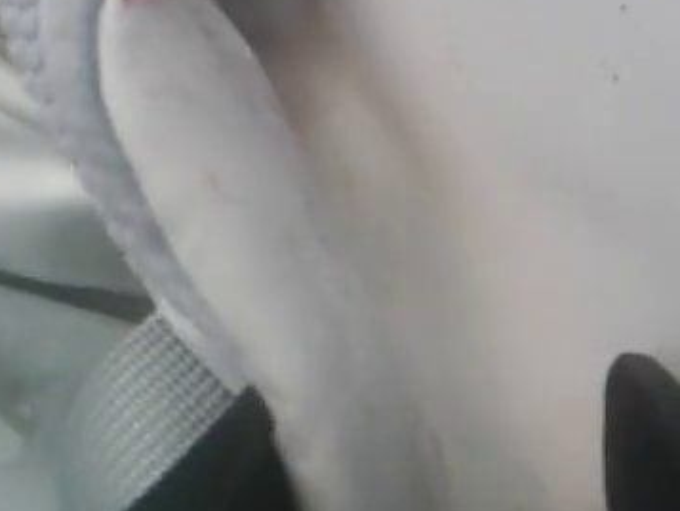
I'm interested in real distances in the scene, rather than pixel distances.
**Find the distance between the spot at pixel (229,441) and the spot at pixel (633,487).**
4.5 cm

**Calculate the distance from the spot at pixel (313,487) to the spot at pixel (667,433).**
3.9 cm

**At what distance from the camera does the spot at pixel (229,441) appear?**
10.0 cm

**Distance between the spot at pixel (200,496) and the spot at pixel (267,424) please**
1.5 cm

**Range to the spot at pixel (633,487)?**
10.4 cm

